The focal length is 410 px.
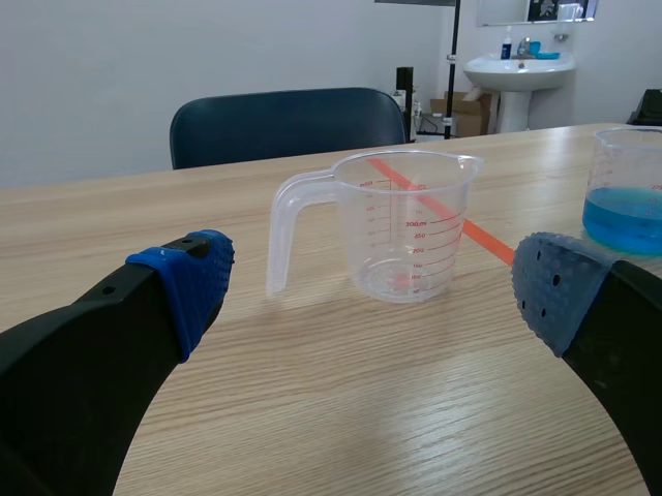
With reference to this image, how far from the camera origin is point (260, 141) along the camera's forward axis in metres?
0.74

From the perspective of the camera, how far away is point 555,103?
229.6 centimetres

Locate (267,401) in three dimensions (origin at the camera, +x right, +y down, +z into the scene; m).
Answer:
(-0.034, 0.074, 0.204)

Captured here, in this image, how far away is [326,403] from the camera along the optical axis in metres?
0.20

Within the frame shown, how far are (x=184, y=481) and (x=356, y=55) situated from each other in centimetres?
220.0

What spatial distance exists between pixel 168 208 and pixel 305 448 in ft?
1.16

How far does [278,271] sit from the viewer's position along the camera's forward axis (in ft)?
0.91

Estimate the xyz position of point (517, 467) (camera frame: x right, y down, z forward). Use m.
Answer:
(0.076, 0.089, 0.168)

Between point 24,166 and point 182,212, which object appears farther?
point 24,166

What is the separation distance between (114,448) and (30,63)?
6.338 feet

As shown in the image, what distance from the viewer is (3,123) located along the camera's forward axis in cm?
153.0

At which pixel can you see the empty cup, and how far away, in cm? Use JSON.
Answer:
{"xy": [399, 222], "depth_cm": 23.4}

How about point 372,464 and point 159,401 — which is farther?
point 159,401

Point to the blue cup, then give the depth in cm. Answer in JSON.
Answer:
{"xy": [625, 195], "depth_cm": 30.9}

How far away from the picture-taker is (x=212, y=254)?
10.8cm

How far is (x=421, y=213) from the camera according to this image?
0.23 meters

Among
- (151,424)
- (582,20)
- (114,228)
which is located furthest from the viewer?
(582,20)

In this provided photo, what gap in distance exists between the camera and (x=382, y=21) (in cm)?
202.9

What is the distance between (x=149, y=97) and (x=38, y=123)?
0.43 m
